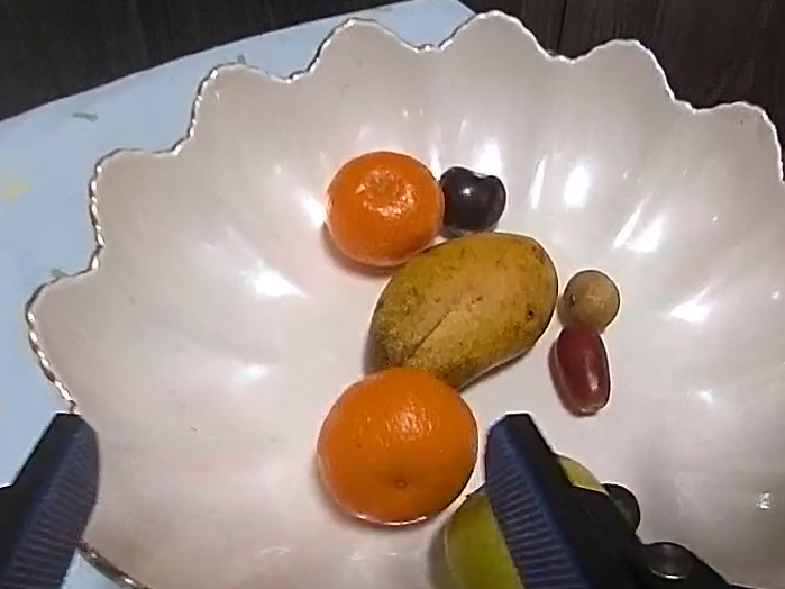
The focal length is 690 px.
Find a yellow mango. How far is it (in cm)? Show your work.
Location: (465, 309)
Opposite edges: (383, 289), (547, 325)
Span in pixels = √((547 − 383)² + (325 − 289)²) = 168 px
Actual span ≈ 5.7 cm
Distance = focal length × actual span ÷ span in pixels = 690 × 5.7 ÷ 168 = 23.4 cm
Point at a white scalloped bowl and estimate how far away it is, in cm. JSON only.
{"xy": [210, 337], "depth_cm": 24.5}
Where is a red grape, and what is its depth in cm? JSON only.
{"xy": [577, 368], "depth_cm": 21.9}
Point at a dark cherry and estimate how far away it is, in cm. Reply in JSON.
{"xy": [471, 199], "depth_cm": 26.6}
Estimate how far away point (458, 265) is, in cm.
22.5
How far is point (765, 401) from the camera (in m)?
0.201
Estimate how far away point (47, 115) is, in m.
0.361
